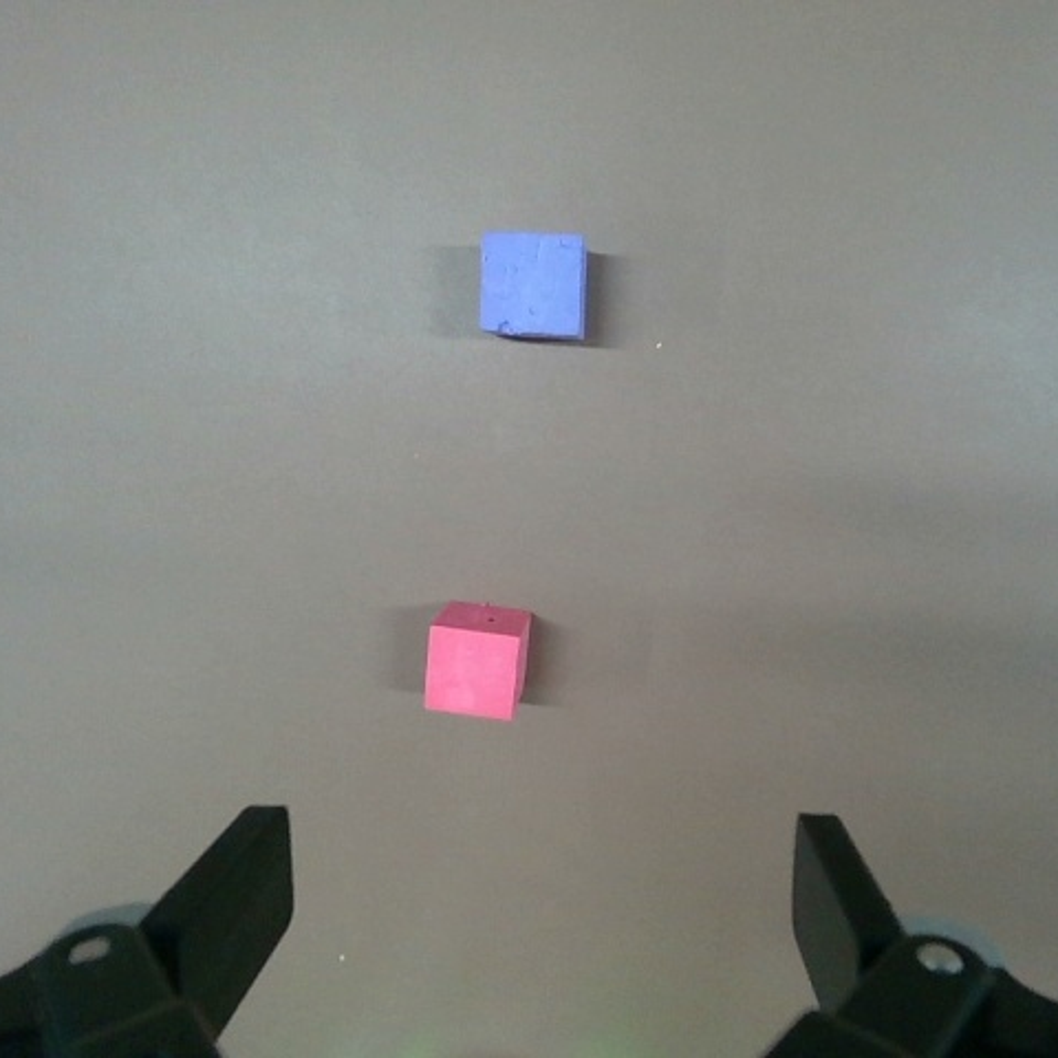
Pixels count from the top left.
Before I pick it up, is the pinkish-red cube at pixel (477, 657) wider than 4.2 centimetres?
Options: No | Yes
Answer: Yes
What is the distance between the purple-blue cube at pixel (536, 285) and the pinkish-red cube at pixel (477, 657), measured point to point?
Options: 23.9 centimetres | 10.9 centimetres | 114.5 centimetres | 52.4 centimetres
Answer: 23.9 centimetres
